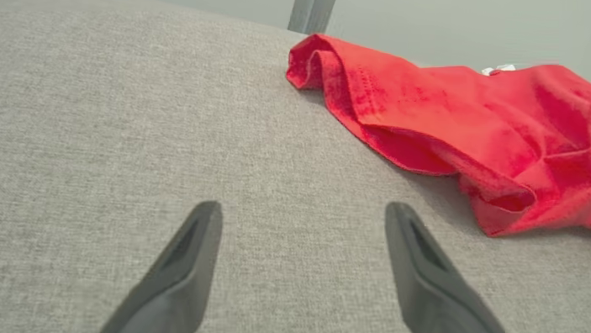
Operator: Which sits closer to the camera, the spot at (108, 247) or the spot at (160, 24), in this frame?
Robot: The spot at (108, 247)
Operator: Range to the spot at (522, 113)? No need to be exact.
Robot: 12 inches
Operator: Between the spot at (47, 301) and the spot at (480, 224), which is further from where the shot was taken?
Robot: The spot at (480, 224)
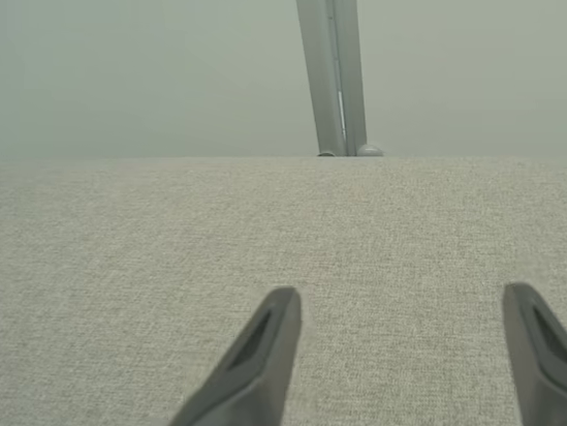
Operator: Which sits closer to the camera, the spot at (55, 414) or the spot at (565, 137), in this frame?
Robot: The spot at (55, 414)
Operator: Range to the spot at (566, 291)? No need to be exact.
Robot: 9 inches
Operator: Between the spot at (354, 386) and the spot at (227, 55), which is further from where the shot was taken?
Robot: The spot at (227, 55)
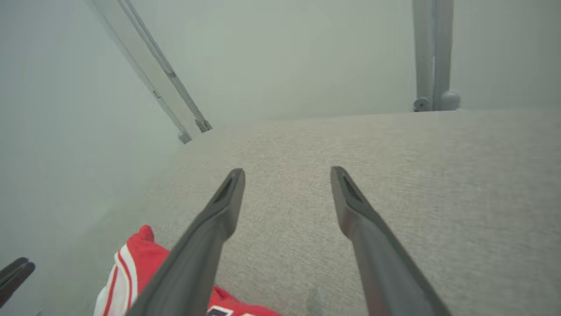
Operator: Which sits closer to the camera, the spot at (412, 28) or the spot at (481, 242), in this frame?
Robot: The spot at (481, 242)
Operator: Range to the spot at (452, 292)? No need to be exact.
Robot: 5 inches
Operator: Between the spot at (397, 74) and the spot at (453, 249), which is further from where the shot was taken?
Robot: The spot at (397, 74)
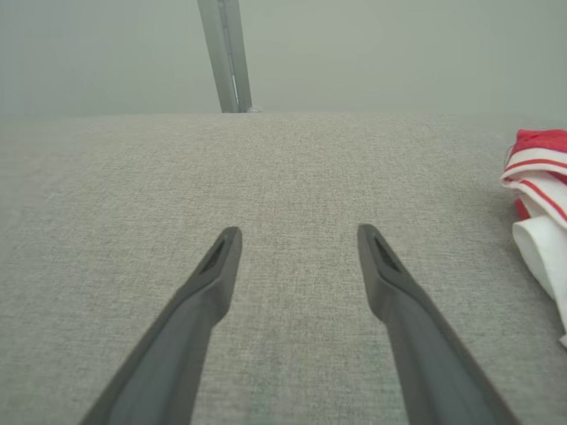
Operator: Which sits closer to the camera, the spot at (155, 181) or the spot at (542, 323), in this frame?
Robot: The spot at (542, 323)
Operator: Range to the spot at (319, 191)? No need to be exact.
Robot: 9 inches
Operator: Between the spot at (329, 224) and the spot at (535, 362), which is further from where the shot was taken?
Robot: The spot at (329, 224)
